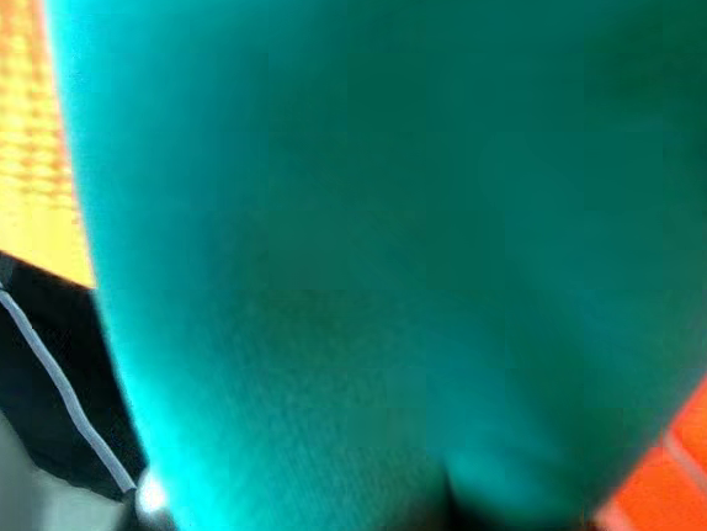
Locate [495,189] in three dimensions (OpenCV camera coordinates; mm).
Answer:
(15, -8, 51)

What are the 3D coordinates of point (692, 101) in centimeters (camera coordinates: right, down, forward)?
(3.7, -1.8, 5.4)

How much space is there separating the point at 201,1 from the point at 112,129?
0.02m

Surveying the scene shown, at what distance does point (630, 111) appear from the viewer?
5.2 centimetres

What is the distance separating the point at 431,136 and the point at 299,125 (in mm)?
14

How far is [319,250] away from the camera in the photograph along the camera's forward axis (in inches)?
1.93

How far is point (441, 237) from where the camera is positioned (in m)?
0.05

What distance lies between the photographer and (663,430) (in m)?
0.06

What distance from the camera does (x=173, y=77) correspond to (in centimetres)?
5.4

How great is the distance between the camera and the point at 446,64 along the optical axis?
0.168ft

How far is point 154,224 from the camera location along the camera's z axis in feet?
0.17

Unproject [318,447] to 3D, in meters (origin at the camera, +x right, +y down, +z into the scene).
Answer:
(-0.004, 0.019, 0.050)

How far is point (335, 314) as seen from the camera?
0.05 meters

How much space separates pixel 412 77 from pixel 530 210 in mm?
19

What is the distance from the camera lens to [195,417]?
4.9 centimetres
